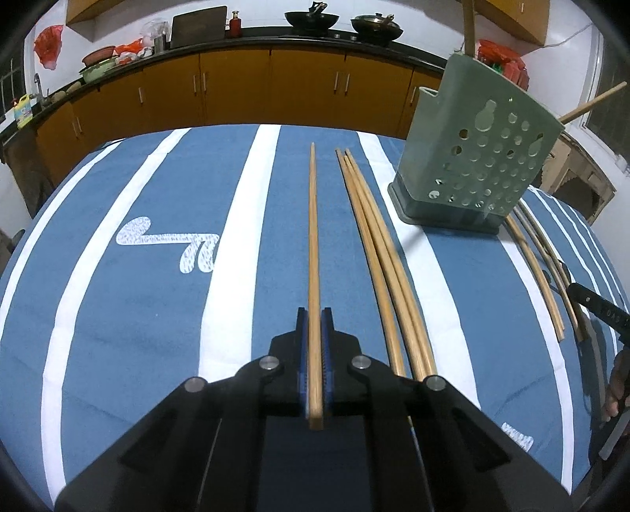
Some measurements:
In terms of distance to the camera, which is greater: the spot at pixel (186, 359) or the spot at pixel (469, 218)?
the spot at pixel (469, 218)
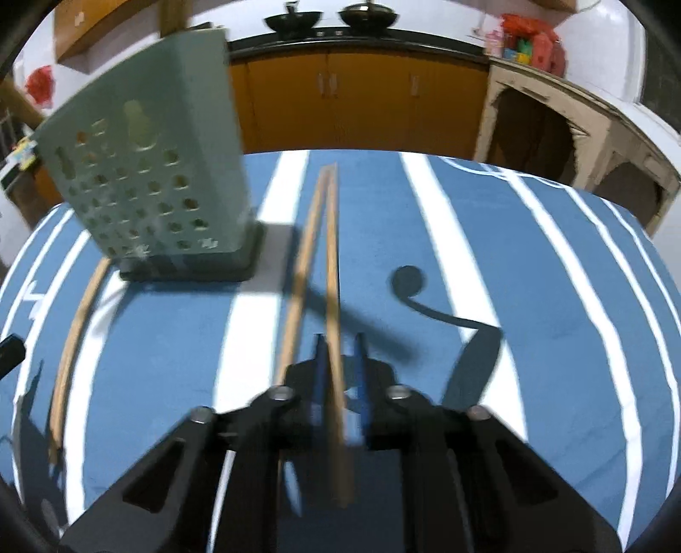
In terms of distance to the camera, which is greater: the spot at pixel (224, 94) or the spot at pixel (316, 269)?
the spot at pixel (316, 269)
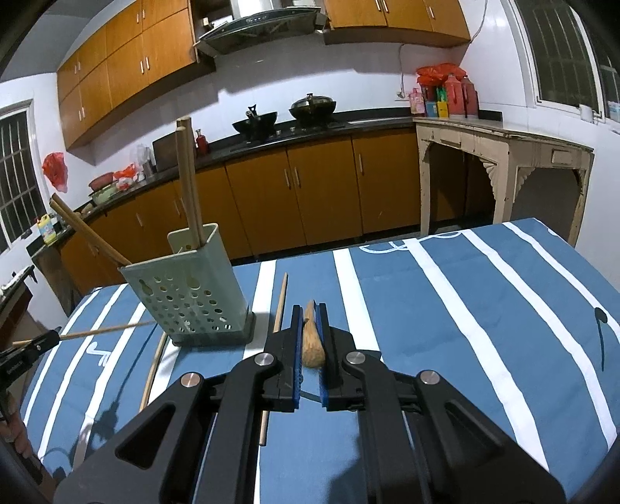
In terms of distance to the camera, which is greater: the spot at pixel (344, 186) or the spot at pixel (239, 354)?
the spot at pixel (344, 186)
